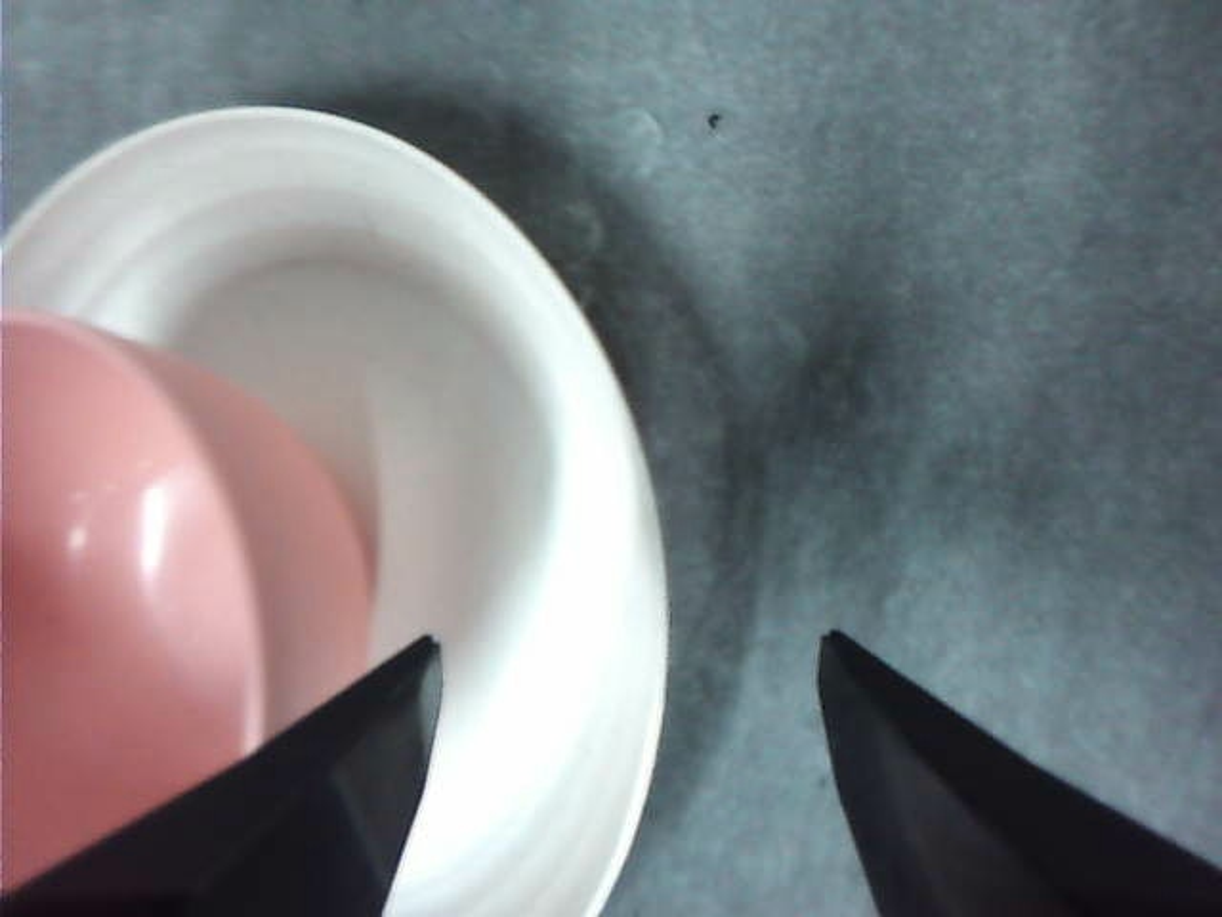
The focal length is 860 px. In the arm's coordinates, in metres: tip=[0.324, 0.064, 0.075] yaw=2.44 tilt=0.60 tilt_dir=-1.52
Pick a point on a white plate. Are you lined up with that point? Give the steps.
White plate: pixel (294, 249)
Spot straight below the gripper: (732, 623)
Offset right in the image: about -0.103 m
Offset up in the image: about 0.080 m
Image right, in the arm's axes = (cos(yaw), sin(yaw)) = (cos(2.44), sin(2.44)) = (-0.764, 0.645)
Image up, in the arm's axes = (-sin(yaw), cos(yaw)) = (-0.645, -0.764)
Move = offset right * image right + offset up * image up = -0.103 * (-0.764, 0.645) + 0.080 * (-0.645, -0.764) = (0.027, -0.128) m
New position = tip + move = (0.324, 0.064) + (0.027, -0.128) = (0.351, -0.064) m
Distance to move = sqrt(0.027^2 + (-0.128)^2) = 0.131 m
Lined up (within 0.02 m)? 0.131 >= 0.02, so no
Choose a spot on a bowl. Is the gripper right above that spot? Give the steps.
Bowl: pixel (188, 568)
Spot straight below the gripper: (732, 623)
Offset right in the image: about -0.134 m
Offset up in the image: about 0.005 m
Image right, in the arm's axes = (cos(yaw), sin(yaw)) = (cos(2.44), sin(2.44)) = (-0.764, 0.645)
Image up, in the arm's axes = (-sin(yaw), cos(yaw)) = (-0.645, -0.764)
Move = offset right * image right + offset up * image up = -0.134 * (-0.764, 0.645) + 0.005 * (-0.645, -0.764) = (0.099, -0.090) m
New position = tip + move = (0.324, 0.064) + (0.099, -0.090) = (0.423, -0.026) m
Distance to move = sqrt(0.099^2 + (-0.090)^2) = 0.134 m
Lined up (within 0.02 m)? 0.134 >= 0.02, so no
